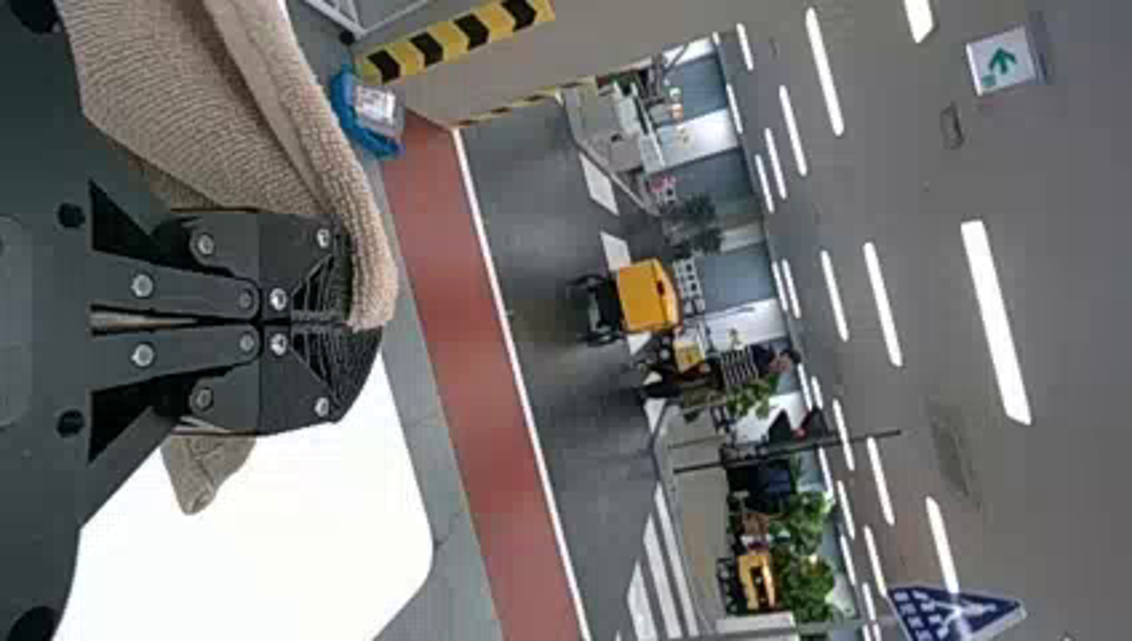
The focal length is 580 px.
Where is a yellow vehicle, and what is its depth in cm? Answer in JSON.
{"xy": [631, 300], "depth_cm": 479.1}
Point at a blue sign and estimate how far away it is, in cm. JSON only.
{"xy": [941, 615], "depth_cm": 252.1}
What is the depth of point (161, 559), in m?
0.309
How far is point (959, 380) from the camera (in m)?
4.421
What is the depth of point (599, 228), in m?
6.783
